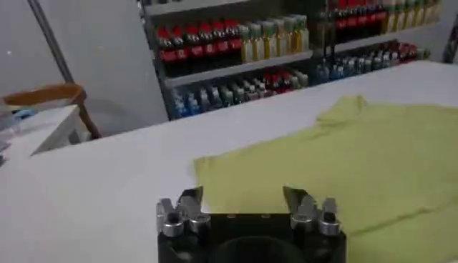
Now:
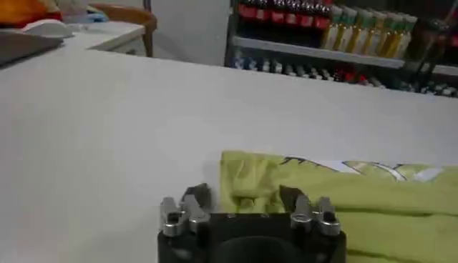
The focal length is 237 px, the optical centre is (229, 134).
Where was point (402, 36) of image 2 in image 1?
[302, 33]
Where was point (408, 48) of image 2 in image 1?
[310, 39]
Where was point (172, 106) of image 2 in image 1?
[142, 180]
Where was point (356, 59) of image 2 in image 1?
[275, 62]
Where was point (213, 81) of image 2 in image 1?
[167, 140]
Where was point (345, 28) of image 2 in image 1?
[256, 40]
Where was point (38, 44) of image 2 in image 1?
out of view
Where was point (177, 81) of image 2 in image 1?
[136, 154]
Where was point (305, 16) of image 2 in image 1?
[220, 42]
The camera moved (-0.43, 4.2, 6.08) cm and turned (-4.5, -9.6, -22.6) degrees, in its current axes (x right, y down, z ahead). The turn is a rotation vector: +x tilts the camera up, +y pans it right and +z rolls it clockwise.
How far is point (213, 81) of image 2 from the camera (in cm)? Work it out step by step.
Match in image 1: (167, 140)
Lens distortion: small
With the camera's turn undone = (167, 140) rotated by (4.5, 9.6, 22.6) degrees = (213, 106)
Parallax in y = 106 − 81 = 25 px
Pixels from centre = 106 − 134 = -28 px
Depth = (focal length × move down − pixels from centre × move ahead) ÷ parallax = (237 × 4.2 − (-28) × 6.08) ÷ 25 = (995.4 − (-170.24)) ÷ 25 = 1165.64 ÷ 25 = 46.6 cm
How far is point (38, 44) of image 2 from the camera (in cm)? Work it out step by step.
Match in image 1: out of view, so can't triangulate
Depth by eye ≈ 51.5 cm
